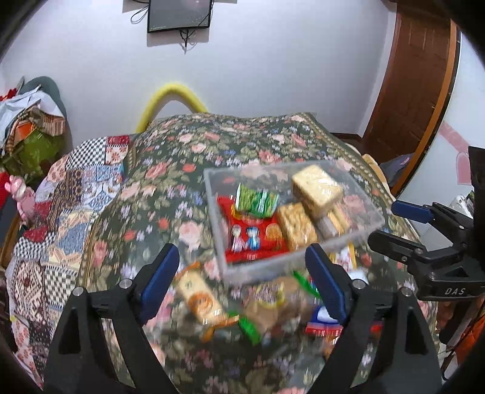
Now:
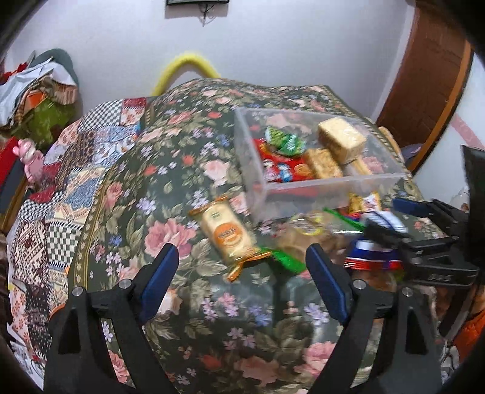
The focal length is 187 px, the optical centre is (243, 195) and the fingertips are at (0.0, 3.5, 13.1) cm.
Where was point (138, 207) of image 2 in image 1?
[121, 273]
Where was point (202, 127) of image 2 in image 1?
[176, 184]
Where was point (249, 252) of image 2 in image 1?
[218, 318]
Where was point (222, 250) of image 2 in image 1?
[196, 315]
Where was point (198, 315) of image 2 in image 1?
[181, 366]
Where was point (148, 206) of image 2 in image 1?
[130, 272]
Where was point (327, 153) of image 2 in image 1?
[300, 208]
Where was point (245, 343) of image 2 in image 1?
[220, 389]
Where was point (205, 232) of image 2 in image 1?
[182, 298]
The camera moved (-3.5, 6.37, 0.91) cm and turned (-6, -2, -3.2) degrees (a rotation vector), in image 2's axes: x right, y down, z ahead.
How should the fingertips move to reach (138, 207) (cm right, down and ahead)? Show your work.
Match in image 1: (121, 273)
Lens distortion: too large to triangulate
Depth by eye: about 21.7 cm
Right of the camera: about -13.8 cm
Down from the camera: about 1.6 cm
From the fingertips = (right, down, depth) - fingertips = (-13.8, 1.6, 21.7) - (0.0, 3.5, 13.1) = (-13.8, -1.9, 8.6) cm
Is that point where the fingertips would close? no
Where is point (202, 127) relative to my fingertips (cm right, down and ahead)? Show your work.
Match in image 1: (176, 184)
Lens distortion: too large to triangulate
Depth by eye: about 32.0 cm
Right of the camera: about -7.5 cm
Down from the camera: about -12.5 cm
From the fingertips = (right, down, depth) - fingertips = (-7.5, -12.5, 32.0) - (0.0, 3.5, 13.1) = (-7.5, -16.0, 18.9) cm
Is that point where the fingertips would close? no
